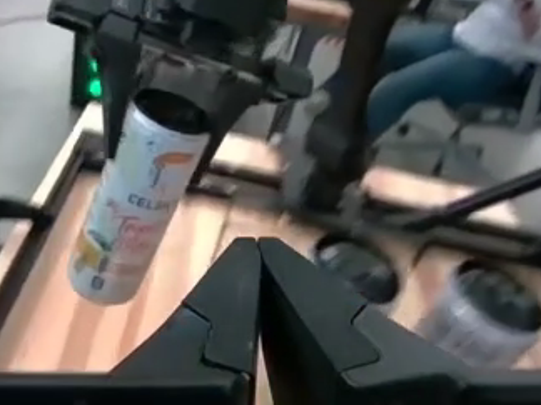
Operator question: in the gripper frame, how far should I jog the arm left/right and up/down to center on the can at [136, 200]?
left 2.3 inches / down 3.3 inches
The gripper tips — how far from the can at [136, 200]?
about 9.8 inches
